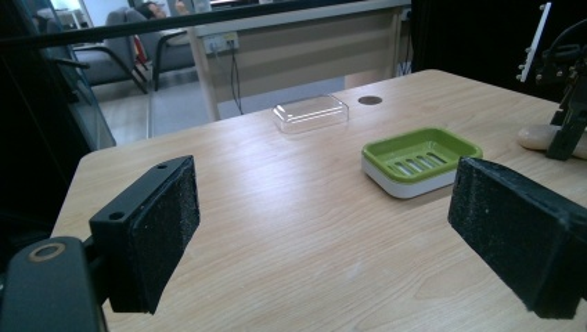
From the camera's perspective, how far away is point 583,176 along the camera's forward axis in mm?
361

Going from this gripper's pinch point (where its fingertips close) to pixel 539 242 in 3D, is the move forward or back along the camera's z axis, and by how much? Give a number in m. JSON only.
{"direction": "back", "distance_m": 0.045}

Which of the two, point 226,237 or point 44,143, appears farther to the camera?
point 44,143

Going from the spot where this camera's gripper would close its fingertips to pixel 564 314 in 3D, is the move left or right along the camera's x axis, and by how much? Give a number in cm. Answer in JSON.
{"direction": "right", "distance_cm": 5.1}

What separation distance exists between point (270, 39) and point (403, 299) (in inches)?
57.32

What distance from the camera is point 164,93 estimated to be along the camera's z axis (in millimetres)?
2792

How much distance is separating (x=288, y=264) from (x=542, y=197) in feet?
0.827

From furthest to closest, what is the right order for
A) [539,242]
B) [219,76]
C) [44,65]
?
[219,76] > [44,65] > [539,242]

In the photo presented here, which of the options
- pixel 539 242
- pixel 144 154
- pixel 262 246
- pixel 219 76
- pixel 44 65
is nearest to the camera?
pixel 539 242

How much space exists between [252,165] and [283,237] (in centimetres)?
15.8

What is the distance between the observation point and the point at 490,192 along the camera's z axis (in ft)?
0.266

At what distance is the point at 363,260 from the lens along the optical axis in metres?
0.290

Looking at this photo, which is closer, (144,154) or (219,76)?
(144,154)

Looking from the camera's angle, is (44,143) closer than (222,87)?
Yes

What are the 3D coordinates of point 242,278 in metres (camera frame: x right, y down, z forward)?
(-0.049, 0.108, 0.288)

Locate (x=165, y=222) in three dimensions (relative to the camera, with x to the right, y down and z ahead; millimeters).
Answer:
(-33, 15, 78)

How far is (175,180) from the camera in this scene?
0.084 m

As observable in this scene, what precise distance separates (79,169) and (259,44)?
117.4 centimetres

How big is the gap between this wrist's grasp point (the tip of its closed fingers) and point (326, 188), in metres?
0.280

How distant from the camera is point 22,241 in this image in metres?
1.245

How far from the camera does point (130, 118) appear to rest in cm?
235.3

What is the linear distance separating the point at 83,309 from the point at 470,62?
1228 millimetres

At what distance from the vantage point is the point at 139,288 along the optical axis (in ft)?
0.223

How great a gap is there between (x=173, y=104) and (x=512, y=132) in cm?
249.1

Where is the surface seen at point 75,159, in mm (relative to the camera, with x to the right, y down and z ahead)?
(-899, -27, 1228)

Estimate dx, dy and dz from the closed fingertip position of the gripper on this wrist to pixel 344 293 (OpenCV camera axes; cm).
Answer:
(3.4, 11.0, 15.1)

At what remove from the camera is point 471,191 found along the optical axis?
0.292 feet
